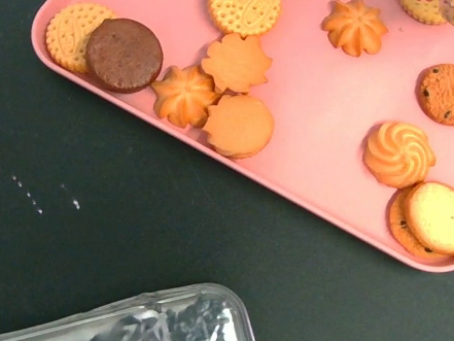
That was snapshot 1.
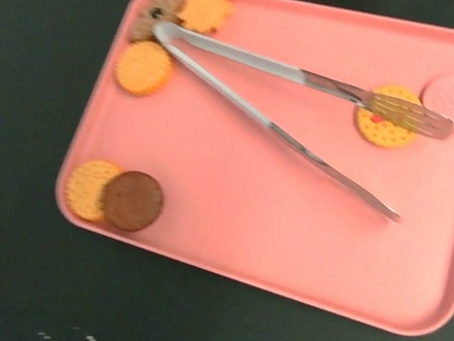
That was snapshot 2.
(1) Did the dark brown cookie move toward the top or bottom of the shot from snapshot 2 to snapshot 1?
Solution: top
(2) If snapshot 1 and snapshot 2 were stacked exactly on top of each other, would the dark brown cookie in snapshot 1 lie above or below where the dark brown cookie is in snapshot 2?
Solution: above
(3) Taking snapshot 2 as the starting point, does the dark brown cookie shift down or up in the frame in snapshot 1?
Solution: up
